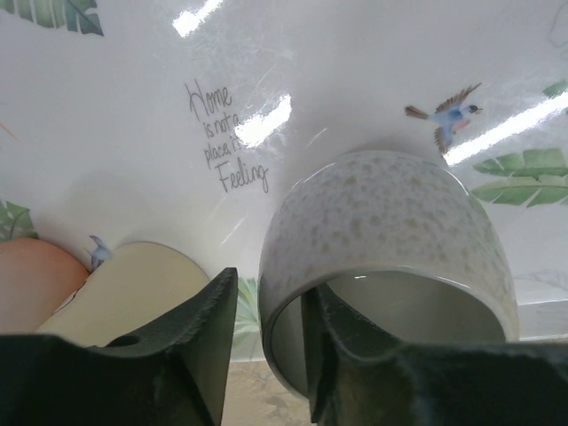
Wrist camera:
Fingertips: closer than 5.3 inches to the white speckled cup @ (x=390, y=223)?
yes

Need to know: does aligning with the pinkish cup @ (x=27, y=284) require a leftward move of the jaws?
yes

Please tell me the depth of the pale yellow cup @ (x=134, y=284) as seen from the camera. (Unit: inches) Just the number.
7.4

State the lateral offset of the pale yellow cup @ (x=134, y=284) with respect to the gripper tips. (Unit: inches) Just the number. Use signs: + is right.
-3.0

How far does the TCP still need to travel forward to reach the level of the pinkish cup @ (x=27, y=284)? (Unit: inches) Just the number.
1.1

